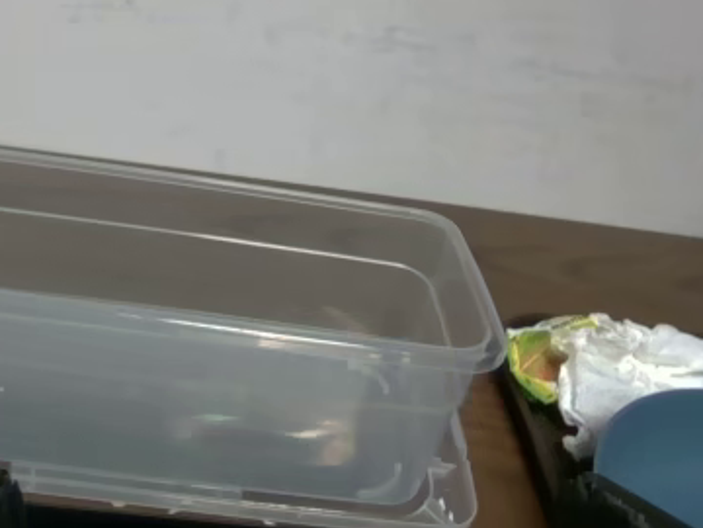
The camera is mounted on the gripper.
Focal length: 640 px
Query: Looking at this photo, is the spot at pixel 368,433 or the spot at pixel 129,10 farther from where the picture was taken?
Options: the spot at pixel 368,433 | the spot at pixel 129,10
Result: the spot at pixel 129,10
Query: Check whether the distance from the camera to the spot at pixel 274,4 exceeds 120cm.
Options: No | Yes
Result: No
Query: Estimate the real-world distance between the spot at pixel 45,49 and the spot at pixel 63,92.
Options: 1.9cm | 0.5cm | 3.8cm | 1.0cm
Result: 3.8cm
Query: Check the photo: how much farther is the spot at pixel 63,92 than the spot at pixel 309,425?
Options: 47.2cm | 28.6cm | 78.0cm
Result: 28.6cm
